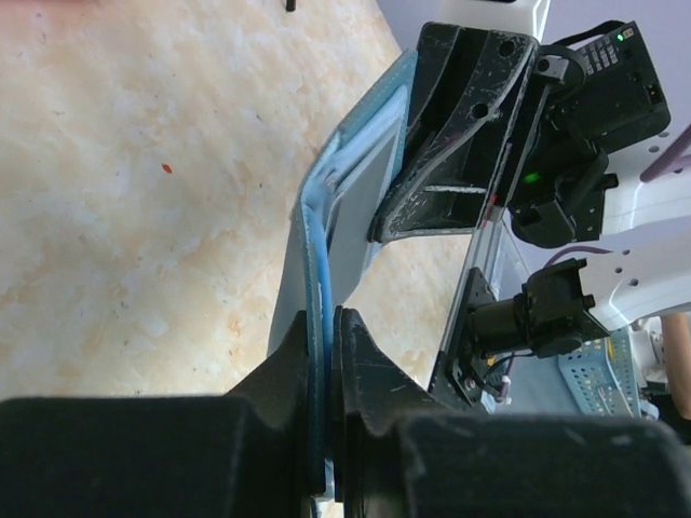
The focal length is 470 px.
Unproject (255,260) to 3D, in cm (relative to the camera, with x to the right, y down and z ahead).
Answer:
(-6.3, 0.1, 32.5)

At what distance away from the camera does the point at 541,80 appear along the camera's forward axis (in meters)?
0.24

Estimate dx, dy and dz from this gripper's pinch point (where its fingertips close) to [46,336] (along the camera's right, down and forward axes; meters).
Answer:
(-0.131, 0.016, 0.056)

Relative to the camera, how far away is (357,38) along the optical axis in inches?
22.13

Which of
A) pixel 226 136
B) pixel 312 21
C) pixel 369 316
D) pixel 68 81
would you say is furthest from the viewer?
pixel 312 21

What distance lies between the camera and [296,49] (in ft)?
1.45

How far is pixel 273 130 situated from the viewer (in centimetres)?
38.1

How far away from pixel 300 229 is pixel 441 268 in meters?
0.47

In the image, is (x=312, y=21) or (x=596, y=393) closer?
(x=312, y=21)

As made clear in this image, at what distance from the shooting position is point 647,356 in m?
1.37

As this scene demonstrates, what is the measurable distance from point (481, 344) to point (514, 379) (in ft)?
0.47

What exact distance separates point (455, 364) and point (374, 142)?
1.313 ft

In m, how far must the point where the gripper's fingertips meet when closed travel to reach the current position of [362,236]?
0.06

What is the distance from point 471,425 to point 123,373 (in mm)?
235

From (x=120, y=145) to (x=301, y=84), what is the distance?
0.21 meters

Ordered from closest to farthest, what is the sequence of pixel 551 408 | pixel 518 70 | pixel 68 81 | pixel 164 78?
pixel 518 70 → pixel 68 81 → pixel 164 78 → pixel 551 408

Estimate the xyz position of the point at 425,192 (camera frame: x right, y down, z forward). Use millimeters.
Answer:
(38, -32, 226)

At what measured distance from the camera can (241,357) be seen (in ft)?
0.96

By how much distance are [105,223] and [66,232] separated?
2.1cm

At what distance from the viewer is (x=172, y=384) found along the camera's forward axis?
0.818 ft

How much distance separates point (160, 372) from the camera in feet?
0.81

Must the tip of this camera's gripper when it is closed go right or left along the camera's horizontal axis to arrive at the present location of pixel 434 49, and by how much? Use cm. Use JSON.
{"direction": "right", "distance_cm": 5.1}

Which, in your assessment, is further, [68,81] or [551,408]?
[551,408]

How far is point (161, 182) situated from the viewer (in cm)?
27.7

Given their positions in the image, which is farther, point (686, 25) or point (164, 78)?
point (686, 25)

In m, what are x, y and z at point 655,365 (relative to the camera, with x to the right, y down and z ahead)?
(0.906, 0.311, 1.379)

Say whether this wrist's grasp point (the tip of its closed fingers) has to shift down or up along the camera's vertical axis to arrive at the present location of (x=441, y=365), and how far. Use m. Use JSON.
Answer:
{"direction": "down", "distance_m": 0.094}
